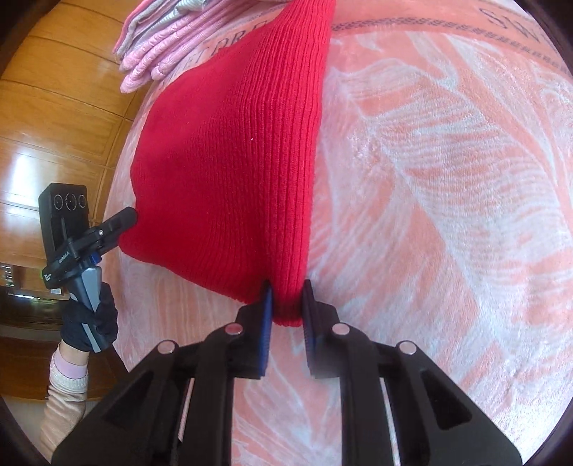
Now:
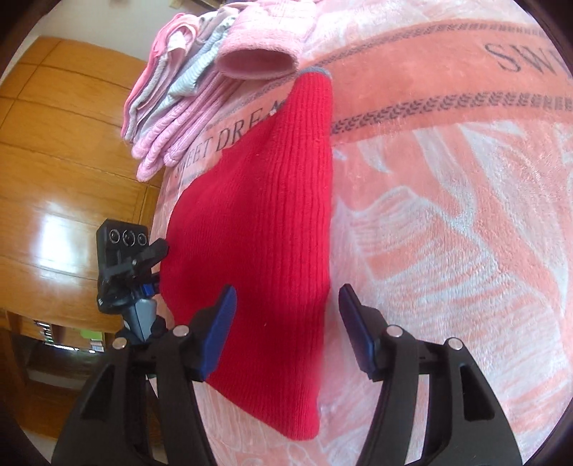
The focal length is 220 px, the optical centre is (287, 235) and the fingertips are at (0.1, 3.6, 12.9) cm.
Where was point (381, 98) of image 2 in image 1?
[380, 13]
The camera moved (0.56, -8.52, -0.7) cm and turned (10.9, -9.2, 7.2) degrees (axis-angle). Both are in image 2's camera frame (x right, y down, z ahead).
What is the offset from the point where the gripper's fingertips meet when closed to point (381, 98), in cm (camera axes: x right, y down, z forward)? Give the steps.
Match in image 1: (380, 13)
Lens distortion: too large to triangulate
Estimated depth ~ 14.8 cm
Right of the camera ~ 8.0 cm
Down from the camera ~ -11.6 cm
Offset = (right, down, depth) - fingertips = (8.0, -11.6, 14.8) - (0.1, 3.6, 12.9) = (7.9, -15.2, 1.9) cm
If I closed now, would that point be between the fingertips? no
